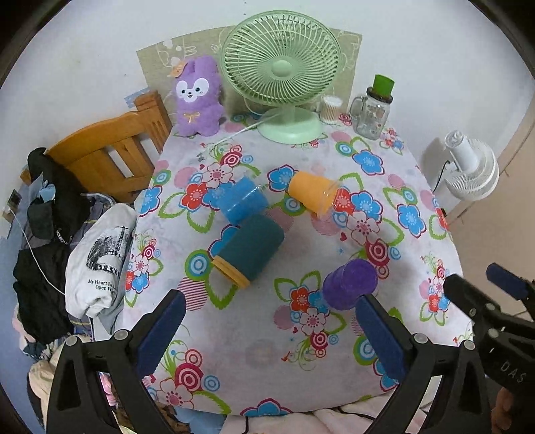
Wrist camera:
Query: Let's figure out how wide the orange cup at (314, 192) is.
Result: 2.3 inches
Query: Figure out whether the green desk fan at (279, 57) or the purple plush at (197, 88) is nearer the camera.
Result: The green desk fan
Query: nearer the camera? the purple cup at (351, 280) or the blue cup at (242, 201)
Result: The purple cup
